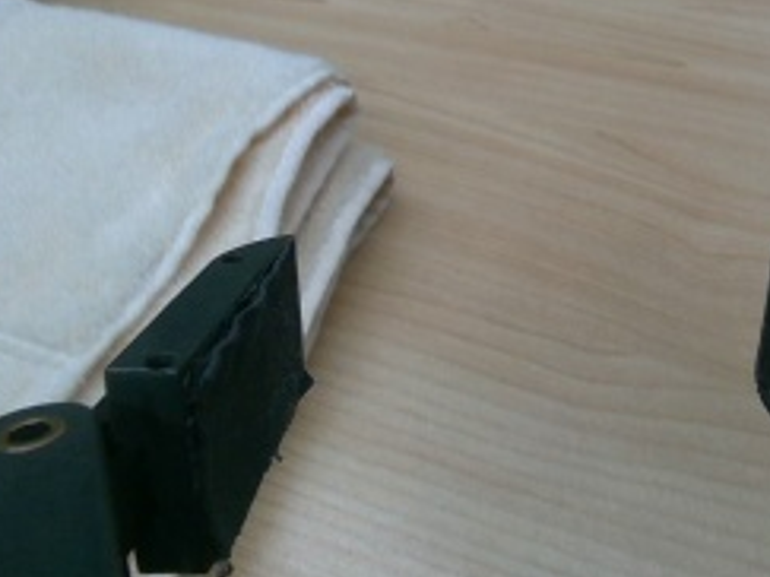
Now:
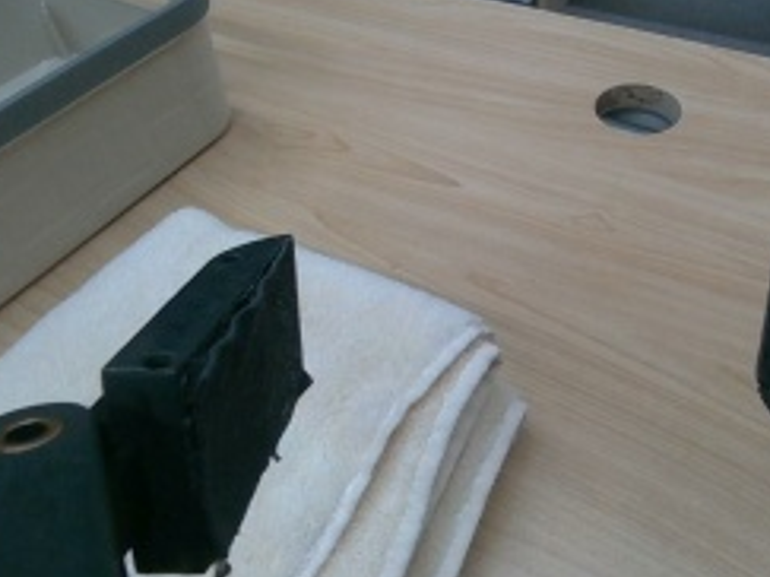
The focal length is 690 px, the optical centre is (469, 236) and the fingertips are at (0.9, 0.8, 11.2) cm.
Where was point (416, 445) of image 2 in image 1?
[264, 175]
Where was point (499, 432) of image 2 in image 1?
[362, 182]
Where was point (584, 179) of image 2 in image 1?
out of view
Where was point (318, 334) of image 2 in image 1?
[153, 90]
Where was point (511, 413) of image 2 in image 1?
[375, 168]
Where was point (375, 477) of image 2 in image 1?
[214, 208]
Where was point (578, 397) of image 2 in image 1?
[449, 167]
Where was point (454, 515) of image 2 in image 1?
[314, 253]
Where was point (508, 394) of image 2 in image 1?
[370, 150]
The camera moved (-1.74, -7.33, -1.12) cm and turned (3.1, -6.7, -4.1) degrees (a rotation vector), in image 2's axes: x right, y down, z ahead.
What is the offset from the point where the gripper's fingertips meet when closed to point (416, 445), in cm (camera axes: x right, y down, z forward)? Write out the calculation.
Same point in image 1: (264, 175)
Lens distortion: small
With the camera's turn undone = (264, 175) rotated by (-3.1, 6.7, 4.1) degrees = (353, 202)
Parallax in y = 202 − 445 = -243 px
Pixels from centre = 202 − 236 = -34 px
Depth = (focal length × move down − pixels from centre × move ahead) / parallax = (690 × (-7.33) − (-34) × (-1.12)) / (-243) = (-5057.7 − 38.08) / (-243) = -5095.78 / (-243) = 21.0 cm
Right of the camera = (x − centre x) × depth / focal length = (416 − 469) × 21.0 / 690 = -1.6 cm
Down from the camera = (y − centre y) × depth / focal length = (445 − 236) × 21.0 / 690 = 6.4 cm
From the fingertips = (right, down, depth) − fingertips = (-1.6, 6.4, 21.0) − (0.9, 0.8, 11.2) = (-2.5, 5.6, 9.8) cm
Between the fingers? no
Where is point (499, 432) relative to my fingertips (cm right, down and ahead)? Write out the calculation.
Same point in image 1: (362, 182)
Lens distortion: small
With the camera's turn undone = (362, 182) rotated by (-3.1, 6.7, 4.1) degrees = (446, 215)
Parallax in y = 215 − 432 = -217 px
Pixels from centre = 215 − 236 = -21 px
Depth = (focal length × move down − pixels from centre × move ahead) / parallax = (690 × (-7.33) − (-21) × (-1.12)) / (-217) = (-5057.7 − 23.52) / (-217) = -5081.22 / (-217) = 23.4 cm
Right of the camera = (x − centre x) × depth / focal length = (499 − 469) × 23.4 / 690 = 1.0 cm
Down from the camera = (y − centre y) × depth / focal length = (432 − 236) × 23.4 / 690 = 6.6 cm
From the fingertips = (right, down, depth) − fingertips = (1.0, 6.6, 23.4) − (0.9, 0.8, 11.2) = (0.1, 5.8, 12.2) cm
Between the fingers? no
